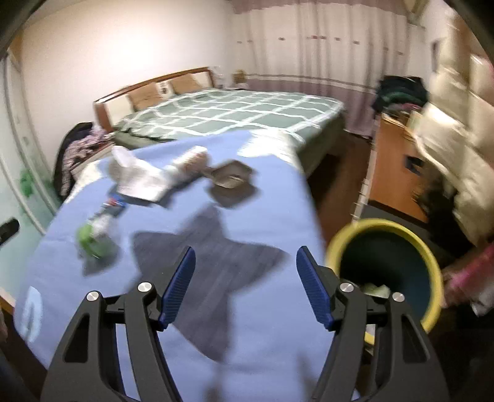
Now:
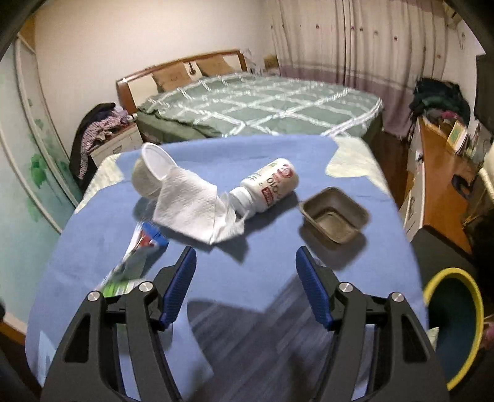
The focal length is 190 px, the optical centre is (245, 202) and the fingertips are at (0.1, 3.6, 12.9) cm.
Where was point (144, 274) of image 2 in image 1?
[111, 221]
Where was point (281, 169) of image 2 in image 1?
[199, 153]
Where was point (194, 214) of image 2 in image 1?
[144, 186]
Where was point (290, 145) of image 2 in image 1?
[216, 139]
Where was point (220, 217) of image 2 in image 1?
[159, 186]
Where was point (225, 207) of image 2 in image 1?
[163, 180]
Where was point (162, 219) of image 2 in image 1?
[124, 190]
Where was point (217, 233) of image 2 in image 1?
[156, 195]
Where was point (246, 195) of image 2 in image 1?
[174, 170]
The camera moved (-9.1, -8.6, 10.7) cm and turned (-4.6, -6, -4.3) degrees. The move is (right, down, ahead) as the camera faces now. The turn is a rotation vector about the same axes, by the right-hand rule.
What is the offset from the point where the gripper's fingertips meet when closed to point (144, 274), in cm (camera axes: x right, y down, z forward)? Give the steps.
Same point in image 1: (111, 221)
Lens distortion: too large to triangulate
Estimated depth ~ 19.6 cm
Right of the camera ~ -12.2 cm
Down from the camera ~ 8.8 cm
From the fingertips = (right, down, depth) - fingertips = (-12.2, 8.8, 19.6) - (0.1, 3.6, 12.9) = (-12.3, 5.2, 6.7) cm
Would closing now pinch that exact spot? no
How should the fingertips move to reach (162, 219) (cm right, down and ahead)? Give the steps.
Same point in image 1: (124, 190)
Lens distortion: too large to triangulate
Estimated depth ~ 23.1 cm
Right of the camera ~ -10.7 cm
Down from the camera ~ 2.2 cm
From the fingertips = (right, down, depth) - fingertips = (-10.7, 2.2, 23.1) - (0.1, 3.6, 12.9) = (-10.8, -1.4, 10.2) cm
Would closing now pinch that exact spot? no
